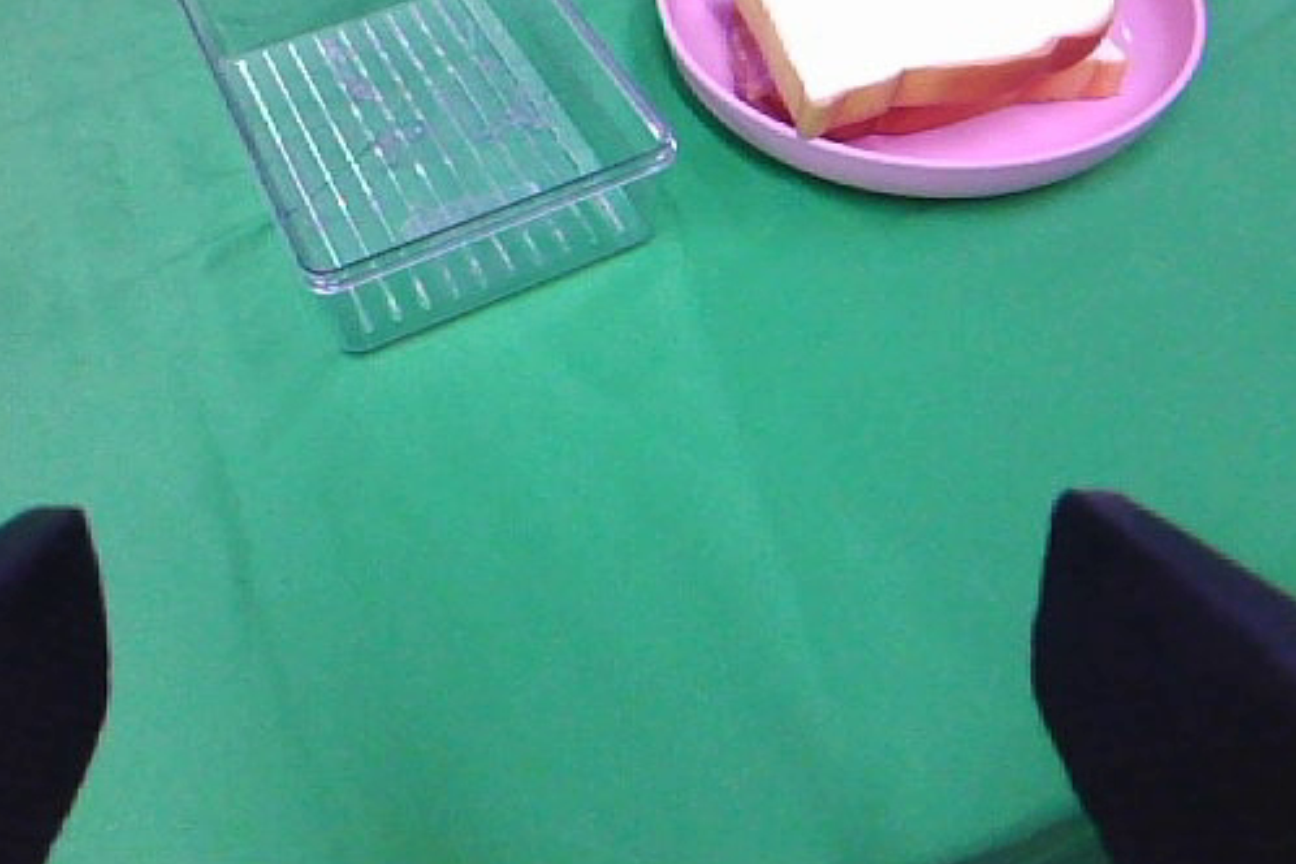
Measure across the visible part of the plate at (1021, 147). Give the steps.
Real size ≈ 20.7 cm
Edge pixels: (659, 13), (1203, 13)
Size in pixels = 1203 − 659 = 544 px
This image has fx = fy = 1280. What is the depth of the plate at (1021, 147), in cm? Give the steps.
Distance from the camera = focal length × real size ÷ size in pixels = 1280 × 20.7 ÷ 544 = 48.7 cm
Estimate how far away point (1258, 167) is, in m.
0.482
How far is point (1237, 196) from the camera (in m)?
0.472
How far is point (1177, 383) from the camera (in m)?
0.421
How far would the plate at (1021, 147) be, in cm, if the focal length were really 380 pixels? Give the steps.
Distance from the camera = focal length × real size ÷ size in pixels = 380 × 20.7 ÷ 544 = 14.5 cm
